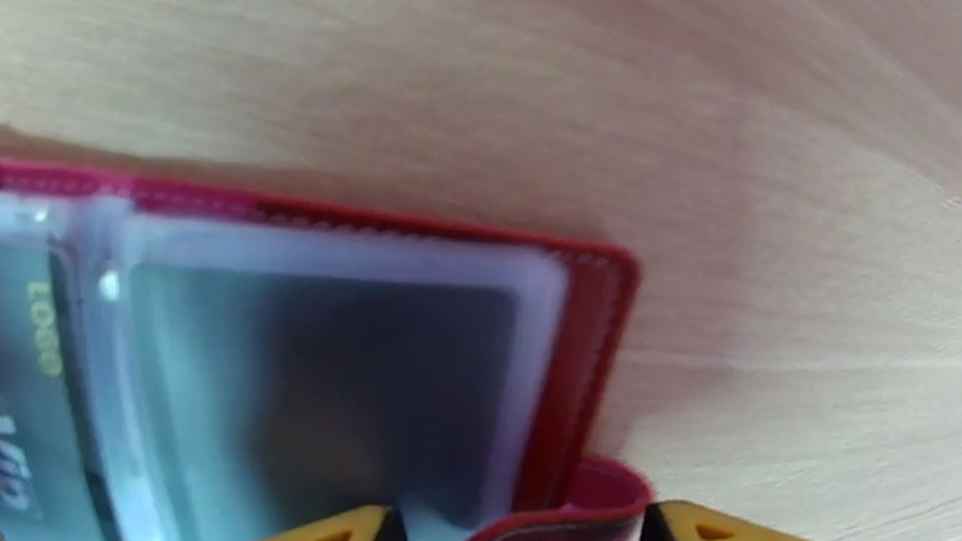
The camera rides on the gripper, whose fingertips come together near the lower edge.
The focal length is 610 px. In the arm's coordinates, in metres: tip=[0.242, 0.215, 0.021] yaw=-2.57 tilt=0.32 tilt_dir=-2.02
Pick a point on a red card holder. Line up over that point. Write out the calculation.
Red card holder: at (558, 520)
Spot straight below the gripper: (532, 533)
Error right in the image ≈ 0.003 m
Error up in the image ≈ 0.005 m
Image right, in the arm's axes = (cos(yaw), sin(yaw)) = (cos(-2.57), sin(-2.57)) = (-0.841, -0.541)
Image up, in the arm's axes = (-sin(yaw), cos(yaw)) = (0.541, -0.841)
Move = error right × image right + error up × image up = 0.003 × (-0.841, -0.541) + 0.005 × (0.541, -0.841) = (0.000, -0.006) m
New position = tip + move = (0.242, 0.215) + (0.000, -0.006) = (0.242, 0.209) m
Length of the move = √(0.000² + (-0.006)²) = 0.006 m
Lined up before the move (within 0.02 m)? 0.006 < 0.02, so yes
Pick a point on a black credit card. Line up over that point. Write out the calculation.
Black credit card: at (18, 331)
Spot straight below the gripper: (532, 533)
Error right in the image ≈ -0.078 m
Error up in the image ≈ 0.041 m
Image right, in the arm's axes = (cos(yaw), sin(yaw)) = (cos(-2.57), sin(-2.57)) = (-0.841, -0.541)
Image up, in the arm's axes = (-sin(yaw), cos(yaw)) = (0.541, -0.841)
Move = error right × image right + error up × image up = -0.078 × (-0.841, -0.541) + 0.041 × (0.541, -0.841) = (0.088, 0.008) m
New position = tip + move = (0.242, 0.215) + (0.088, 0.008) = (0.330, 0.223) m
Length of the move = √(0.088² + 0.008²) = 0.088 m
Lined up before the move (within 0.02 m)? 0.088 ≥ 0.02, so no
